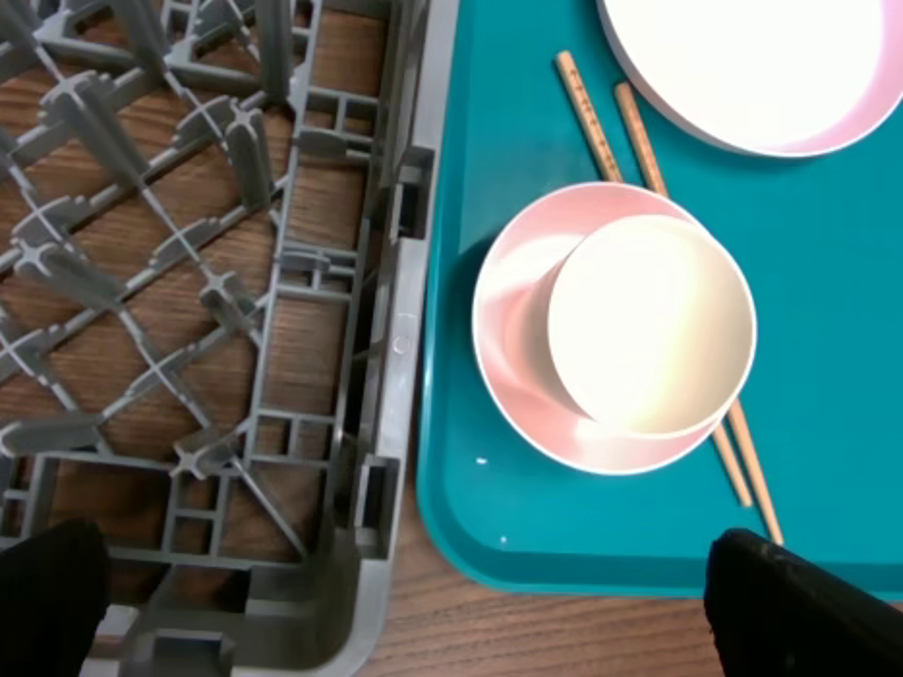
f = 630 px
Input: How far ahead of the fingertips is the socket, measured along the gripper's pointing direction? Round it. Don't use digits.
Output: Can't see any socket.
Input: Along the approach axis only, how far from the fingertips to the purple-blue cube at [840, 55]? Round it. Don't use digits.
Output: Purple-blue cube not found.
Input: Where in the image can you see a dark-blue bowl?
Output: Dark-blue bowl not found.
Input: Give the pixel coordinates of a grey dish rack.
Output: [82, 271]
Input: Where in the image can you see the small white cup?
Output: [650, 329]
